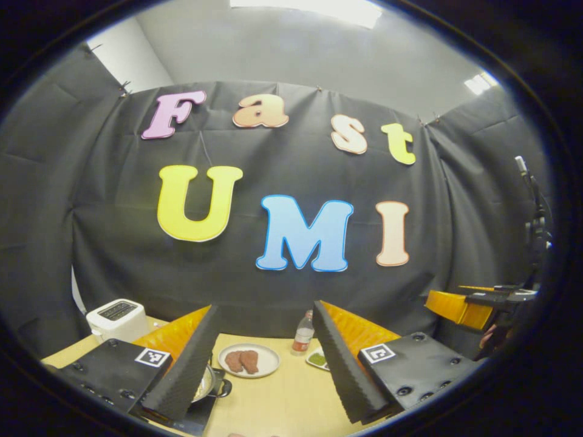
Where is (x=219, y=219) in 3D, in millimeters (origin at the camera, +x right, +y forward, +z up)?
(-259, 666, -3)

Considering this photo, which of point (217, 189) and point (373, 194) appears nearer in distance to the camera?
point (217, 189)

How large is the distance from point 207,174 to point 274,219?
1.071 feet

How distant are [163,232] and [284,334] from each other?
0.688 m

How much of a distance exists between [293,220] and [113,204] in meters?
0.795

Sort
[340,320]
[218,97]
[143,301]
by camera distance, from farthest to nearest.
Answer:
[218,97], [143,301], [340,320]

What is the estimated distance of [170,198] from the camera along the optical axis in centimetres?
63.8

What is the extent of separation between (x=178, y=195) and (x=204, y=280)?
1.275 feet

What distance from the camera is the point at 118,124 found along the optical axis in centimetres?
60.2

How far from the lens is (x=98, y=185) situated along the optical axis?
564 mm

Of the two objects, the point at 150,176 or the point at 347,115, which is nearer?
the point at 150,176

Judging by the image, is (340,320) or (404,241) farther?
(404,241)

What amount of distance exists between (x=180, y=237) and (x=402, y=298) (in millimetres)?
1026

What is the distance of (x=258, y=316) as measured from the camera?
0.670m

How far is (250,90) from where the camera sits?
759 millimetres

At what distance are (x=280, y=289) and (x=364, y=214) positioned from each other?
1.513ft

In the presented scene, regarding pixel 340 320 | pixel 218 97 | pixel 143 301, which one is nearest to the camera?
pixel 340 320

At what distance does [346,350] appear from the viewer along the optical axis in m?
0.071

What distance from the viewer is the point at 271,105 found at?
767 millimetres

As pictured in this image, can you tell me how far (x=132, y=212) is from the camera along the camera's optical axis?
60.5 centimetres

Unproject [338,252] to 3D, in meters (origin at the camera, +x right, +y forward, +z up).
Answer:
(0.181, 0.711, -0.145)

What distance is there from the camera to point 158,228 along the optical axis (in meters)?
0.625

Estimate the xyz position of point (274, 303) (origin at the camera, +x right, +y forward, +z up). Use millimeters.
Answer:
(-54, 681, -370)
